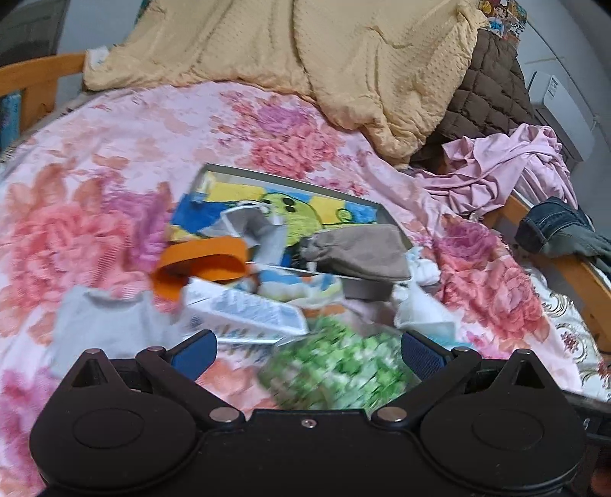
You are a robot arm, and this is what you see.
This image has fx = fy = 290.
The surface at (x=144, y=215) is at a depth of 287 millimeters.
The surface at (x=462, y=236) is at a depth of 520 millimeters.
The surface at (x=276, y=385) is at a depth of 210 millimeters.
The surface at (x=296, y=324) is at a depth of 257 millimeters.
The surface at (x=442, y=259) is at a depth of 490 millimeters.
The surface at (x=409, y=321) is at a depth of 271 millimeters.
